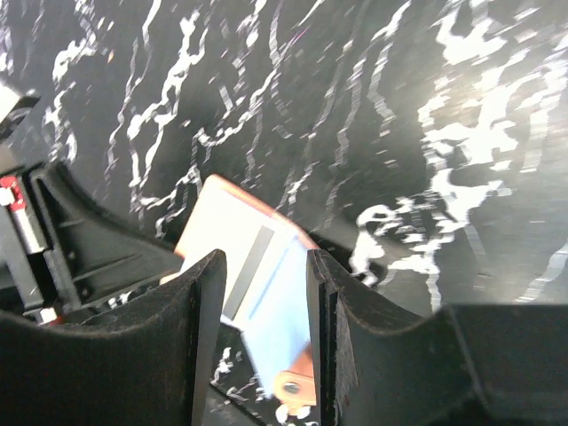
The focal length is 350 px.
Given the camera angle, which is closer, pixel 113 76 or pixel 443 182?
pixel 443 182

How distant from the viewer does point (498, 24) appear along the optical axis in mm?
182

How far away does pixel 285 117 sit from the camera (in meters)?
0.241

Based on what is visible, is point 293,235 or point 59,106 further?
point 59,106

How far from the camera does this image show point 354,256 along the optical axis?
23.8cm

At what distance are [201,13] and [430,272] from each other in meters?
0.242

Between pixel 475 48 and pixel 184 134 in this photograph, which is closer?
pixel 475 48

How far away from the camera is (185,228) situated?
0.278m

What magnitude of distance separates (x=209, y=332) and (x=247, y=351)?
0.192 m

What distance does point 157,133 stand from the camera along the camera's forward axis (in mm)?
291

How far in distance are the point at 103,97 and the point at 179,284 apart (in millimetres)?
278

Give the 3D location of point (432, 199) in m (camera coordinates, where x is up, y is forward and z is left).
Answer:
(0.010, 0.211, -0.090)

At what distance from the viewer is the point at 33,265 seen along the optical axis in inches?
8.63

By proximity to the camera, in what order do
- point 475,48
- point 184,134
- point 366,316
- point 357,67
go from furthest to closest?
point 184,134, point 357,67, point 475,48, point 366,316

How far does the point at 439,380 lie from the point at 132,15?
1.093 ft

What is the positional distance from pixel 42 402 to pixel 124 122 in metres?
0.307

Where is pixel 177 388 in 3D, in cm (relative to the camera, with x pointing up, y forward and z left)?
(-4.2, 8.4, 2.6)

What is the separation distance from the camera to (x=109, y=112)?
30.9 cm

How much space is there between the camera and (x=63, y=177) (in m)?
0.240

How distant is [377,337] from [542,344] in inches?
0.95

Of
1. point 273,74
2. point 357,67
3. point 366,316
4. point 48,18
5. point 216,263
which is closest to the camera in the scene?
point 366,316

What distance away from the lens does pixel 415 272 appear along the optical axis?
22.3 centimetres

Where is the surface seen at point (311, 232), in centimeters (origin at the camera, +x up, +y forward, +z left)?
(-1.2, 24.9, -1.9)
